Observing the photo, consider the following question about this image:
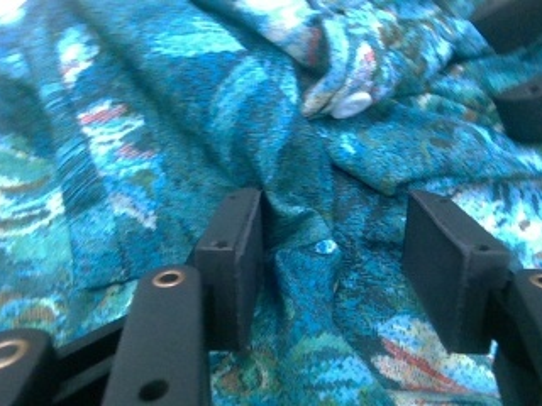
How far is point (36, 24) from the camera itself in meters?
0.126

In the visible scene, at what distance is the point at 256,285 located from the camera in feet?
0.277

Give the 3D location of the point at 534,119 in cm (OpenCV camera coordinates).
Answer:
(8.2, -2.6, 10.8)

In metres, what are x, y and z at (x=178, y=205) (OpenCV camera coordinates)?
(-0.026, 0.001, 0.107)

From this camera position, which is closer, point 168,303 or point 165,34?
point 168,303

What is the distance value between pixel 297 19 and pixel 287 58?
0.036ft

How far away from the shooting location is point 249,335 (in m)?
0.087

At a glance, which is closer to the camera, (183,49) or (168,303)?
(168,303)

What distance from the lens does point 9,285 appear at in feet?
0.342

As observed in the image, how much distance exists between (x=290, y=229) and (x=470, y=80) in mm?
91

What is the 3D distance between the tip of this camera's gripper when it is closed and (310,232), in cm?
2.5

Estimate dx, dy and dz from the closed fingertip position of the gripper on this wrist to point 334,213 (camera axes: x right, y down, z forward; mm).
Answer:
(-1, -3, -6)

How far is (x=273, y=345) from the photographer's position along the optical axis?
86 mm

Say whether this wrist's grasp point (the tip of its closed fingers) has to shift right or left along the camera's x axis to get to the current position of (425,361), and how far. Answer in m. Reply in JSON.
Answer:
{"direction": "right", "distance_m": 0.023}

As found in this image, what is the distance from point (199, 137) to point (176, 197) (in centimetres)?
1.8

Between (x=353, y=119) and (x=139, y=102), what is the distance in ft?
0.215

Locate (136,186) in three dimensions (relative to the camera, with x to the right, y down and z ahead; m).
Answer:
(-0.038, -0.005, 0.108)

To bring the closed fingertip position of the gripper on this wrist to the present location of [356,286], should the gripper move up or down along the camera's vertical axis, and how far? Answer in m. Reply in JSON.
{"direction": "down", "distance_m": 0.018}

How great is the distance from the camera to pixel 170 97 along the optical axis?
10.8 centimetres

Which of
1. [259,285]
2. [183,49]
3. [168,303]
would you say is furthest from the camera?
[183,49]

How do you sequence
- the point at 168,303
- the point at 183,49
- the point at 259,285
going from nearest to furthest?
the point at 168,303 < the point at 259,285 < the point at 183,49

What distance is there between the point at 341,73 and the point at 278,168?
0.035 m

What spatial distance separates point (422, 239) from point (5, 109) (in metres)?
0.130

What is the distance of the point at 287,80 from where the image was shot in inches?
4.16

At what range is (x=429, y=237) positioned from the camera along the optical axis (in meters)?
0.078

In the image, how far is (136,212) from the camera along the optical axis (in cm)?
10.6
